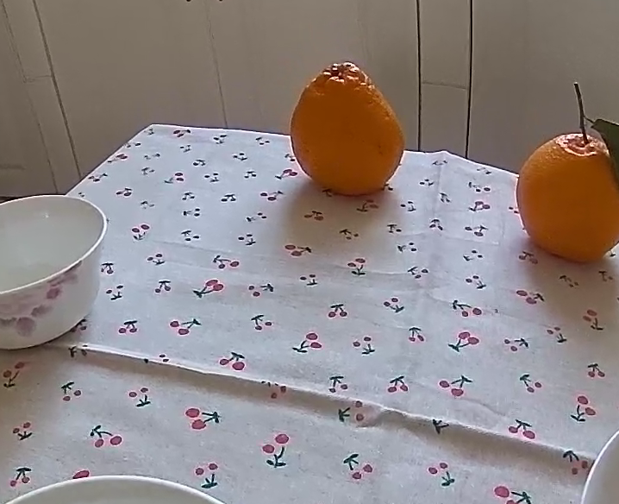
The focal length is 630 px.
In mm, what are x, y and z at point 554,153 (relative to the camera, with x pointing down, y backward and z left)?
(-69, -392, -159)

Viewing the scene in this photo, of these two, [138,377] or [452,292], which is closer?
[138,377]

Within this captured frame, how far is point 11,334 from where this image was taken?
1.021ft

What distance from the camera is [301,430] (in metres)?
0.29

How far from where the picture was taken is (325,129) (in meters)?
0.44

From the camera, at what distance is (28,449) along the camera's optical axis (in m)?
0.28

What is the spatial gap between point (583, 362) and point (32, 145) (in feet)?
4.44

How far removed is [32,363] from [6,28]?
115.5 cm

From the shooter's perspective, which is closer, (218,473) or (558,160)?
(218,473)

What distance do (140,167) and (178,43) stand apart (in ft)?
2.35

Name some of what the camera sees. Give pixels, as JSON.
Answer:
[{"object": "single flowered bowl", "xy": [19, 271]}]

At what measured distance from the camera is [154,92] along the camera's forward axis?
4.039 ft

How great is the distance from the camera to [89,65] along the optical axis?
4.045 ft

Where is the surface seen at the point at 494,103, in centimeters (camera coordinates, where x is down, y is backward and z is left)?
(-26.1, -105.4, -32.2)

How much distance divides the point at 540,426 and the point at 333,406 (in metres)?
0.10

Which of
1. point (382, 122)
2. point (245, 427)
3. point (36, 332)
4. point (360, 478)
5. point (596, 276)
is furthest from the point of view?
point (382, 122)

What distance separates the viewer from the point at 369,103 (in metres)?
0.44

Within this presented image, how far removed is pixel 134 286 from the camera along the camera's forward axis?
384 mm
